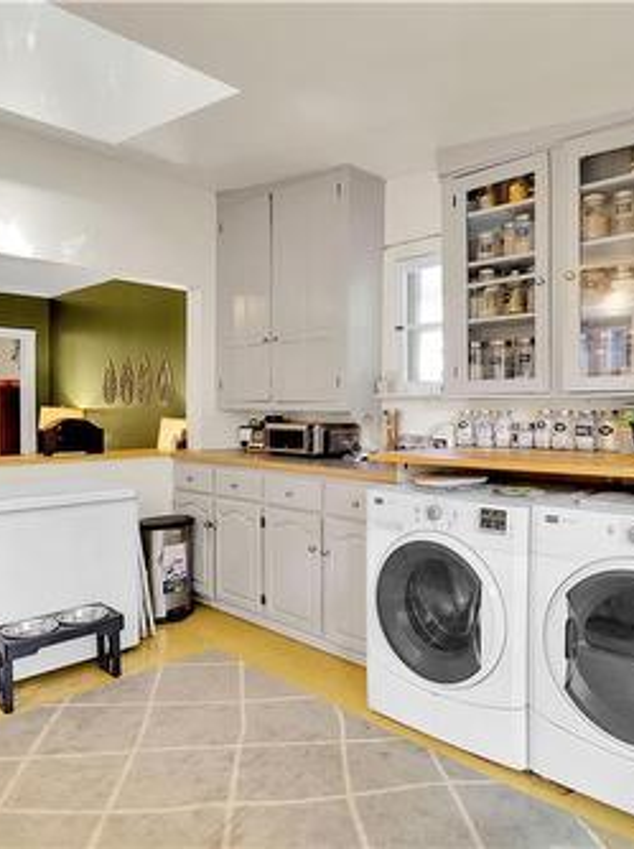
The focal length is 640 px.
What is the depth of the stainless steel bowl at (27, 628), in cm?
270.1
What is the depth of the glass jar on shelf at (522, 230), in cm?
290.7
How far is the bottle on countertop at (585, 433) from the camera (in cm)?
280.5
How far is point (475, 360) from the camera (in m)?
3.084
